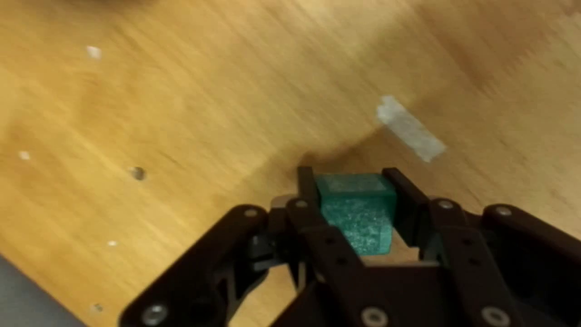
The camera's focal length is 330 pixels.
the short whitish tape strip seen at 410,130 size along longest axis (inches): 1.6
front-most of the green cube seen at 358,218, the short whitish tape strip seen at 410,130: green cube
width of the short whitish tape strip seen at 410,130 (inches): 0.5
